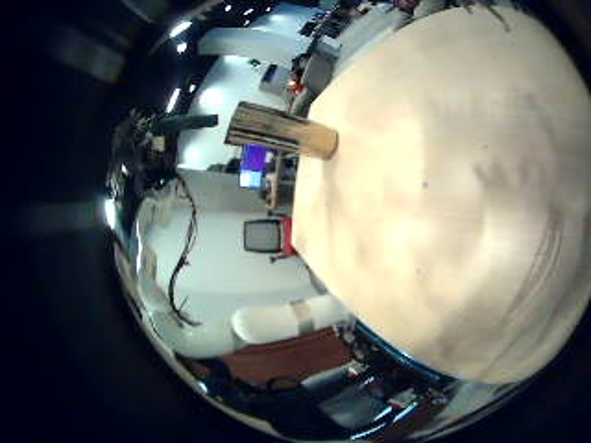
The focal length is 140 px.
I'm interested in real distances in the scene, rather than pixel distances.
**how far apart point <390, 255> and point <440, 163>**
~0.162 m.

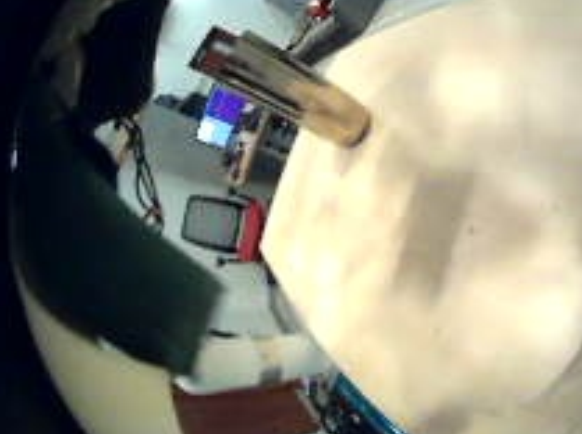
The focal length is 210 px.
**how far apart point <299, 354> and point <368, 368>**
~0.176 m.

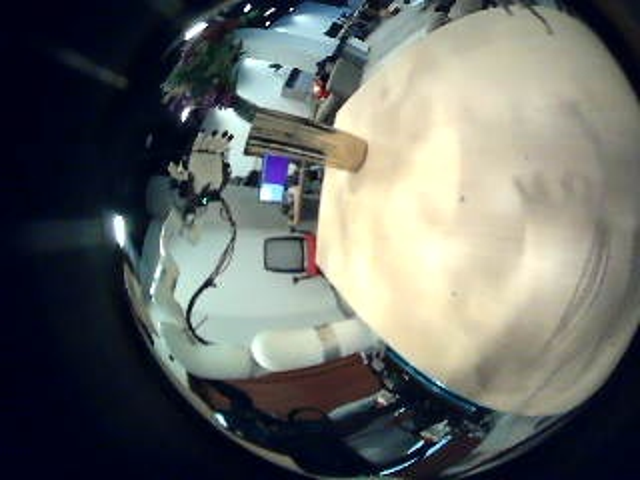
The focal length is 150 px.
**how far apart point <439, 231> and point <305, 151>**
~0.318 m.

